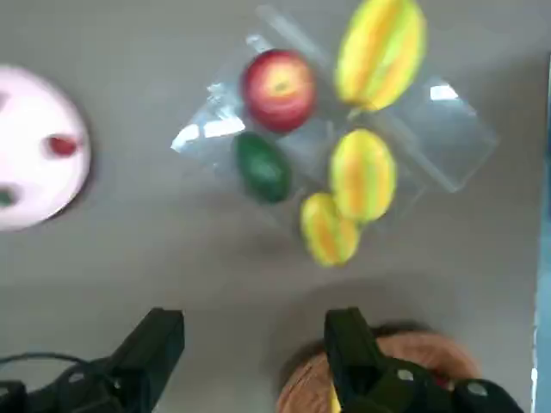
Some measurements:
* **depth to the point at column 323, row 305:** 543 mm
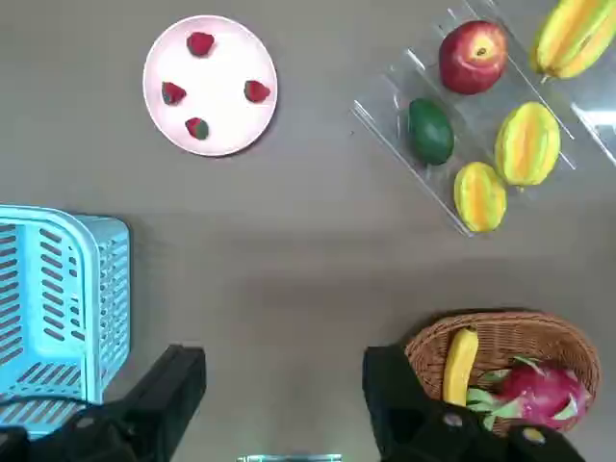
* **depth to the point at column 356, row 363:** 664 mm
